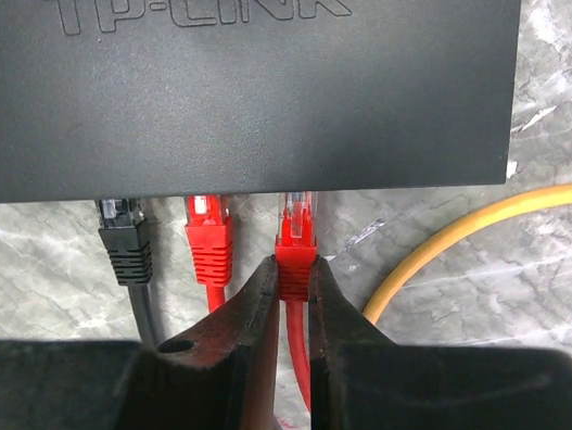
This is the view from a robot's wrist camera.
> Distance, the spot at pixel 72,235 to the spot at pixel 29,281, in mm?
28 millimetres
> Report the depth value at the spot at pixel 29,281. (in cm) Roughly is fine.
17 centimetres
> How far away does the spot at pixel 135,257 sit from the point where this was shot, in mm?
144 millimetres
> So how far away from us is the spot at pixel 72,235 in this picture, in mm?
159 millimetres
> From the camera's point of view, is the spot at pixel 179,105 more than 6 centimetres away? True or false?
True
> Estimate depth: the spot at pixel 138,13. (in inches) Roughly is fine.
4 inches
